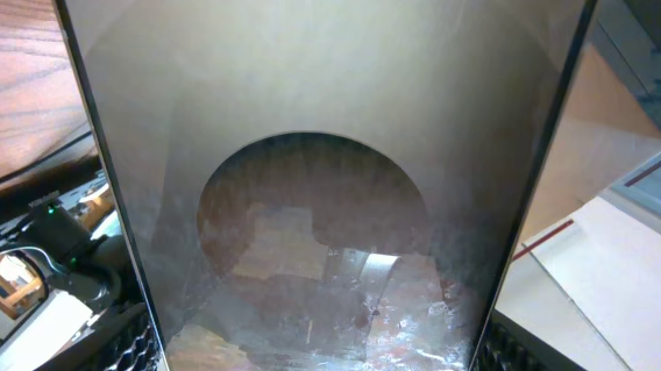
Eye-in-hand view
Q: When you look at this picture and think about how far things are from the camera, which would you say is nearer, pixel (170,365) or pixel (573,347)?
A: Pixel (170,365).
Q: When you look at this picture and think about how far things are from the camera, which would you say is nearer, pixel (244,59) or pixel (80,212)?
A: Pixel (244,59).
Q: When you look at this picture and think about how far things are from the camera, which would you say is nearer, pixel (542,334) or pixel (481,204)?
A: Pixel (481,204).
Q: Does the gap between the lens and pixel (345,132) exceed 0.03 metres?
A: Yes.
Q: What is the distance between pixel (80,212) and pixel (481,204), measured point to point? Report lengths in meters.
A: About 0.561 metres.
